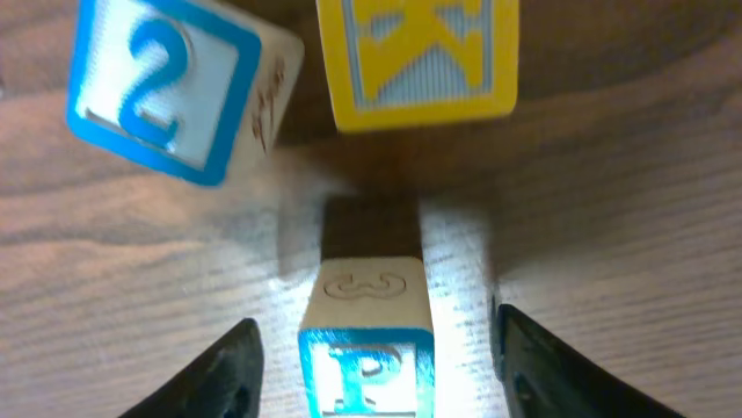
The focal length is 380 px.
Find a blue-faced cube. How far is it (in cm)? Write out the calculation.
Pixel: (366, 324)
Edges: (298, 337), (433, 337)
Size in the image = 433 - 298 = 135 px
True size ≈ 2.9 cm
Depth = focal length · true size / size in the image = 380 · 2.9 / 135 = 8.2 cm
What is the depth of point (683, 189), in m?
0.10
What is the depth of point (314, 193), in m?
0.10
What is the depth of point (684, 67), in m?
0.08
